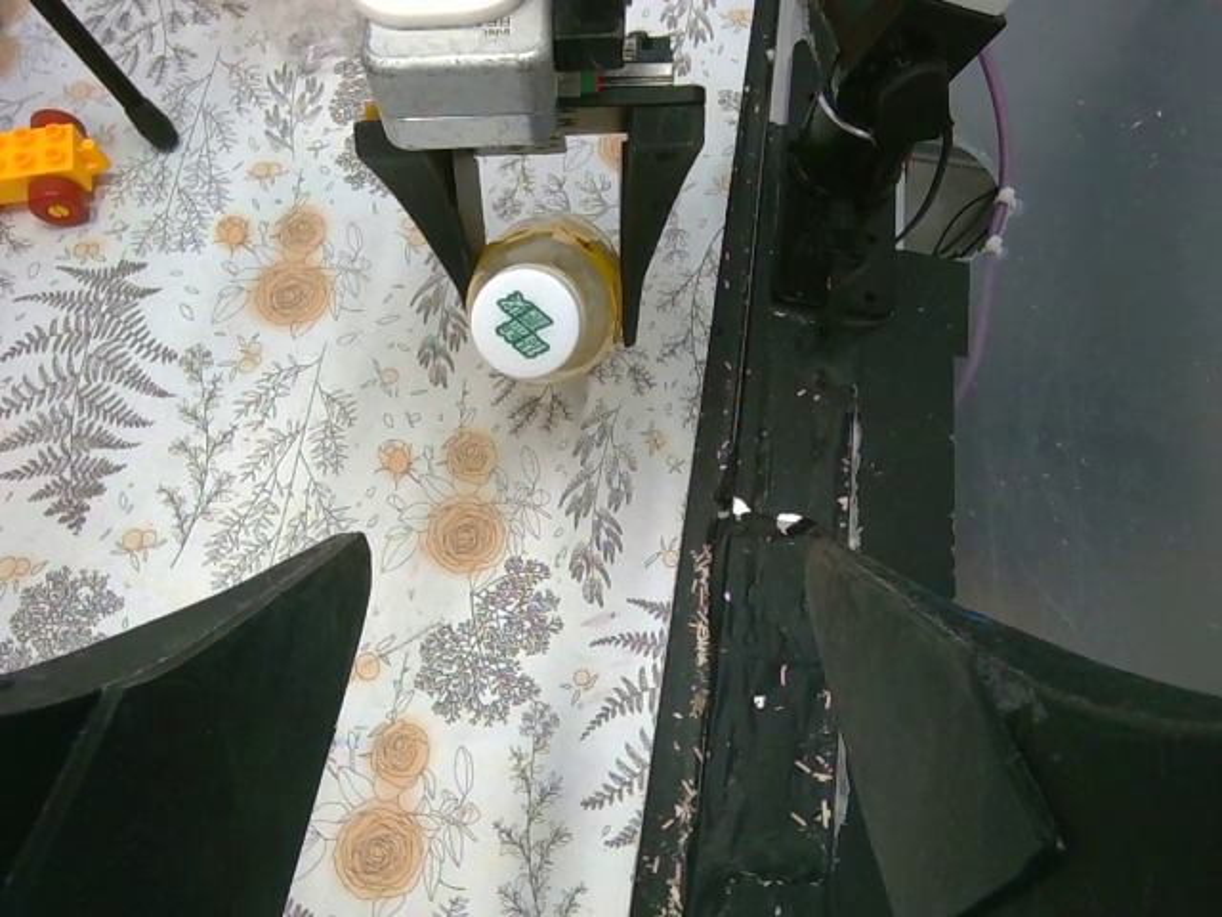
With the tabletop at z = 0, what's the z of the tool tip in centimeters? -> I'd estimate 22.5 centimeters.
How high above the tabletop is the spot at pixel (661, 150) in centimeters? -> Its height is 19.2 centimeters.
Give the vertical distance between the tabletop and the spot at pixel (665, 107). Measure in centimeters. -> It's 20.2 centimeters up.
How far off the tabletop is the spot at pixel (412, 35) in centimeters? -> Its height is 24.9 centimeters.
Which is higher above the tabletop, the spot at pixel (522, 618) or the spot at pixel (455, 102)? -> The spot at pixel (455, 102) is higher.
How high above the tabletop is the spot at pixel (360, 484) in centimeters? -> It's 0.0 centimeters up.
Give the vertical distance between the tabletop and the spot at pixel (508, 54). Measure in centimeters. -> Its height is 25.0 centimeters.
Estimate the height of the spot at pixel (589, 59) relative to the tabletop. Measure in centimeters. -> Its height is 24.2 centimeters.
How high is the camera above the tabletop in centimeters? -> The camera is at 37.2 centimeters.
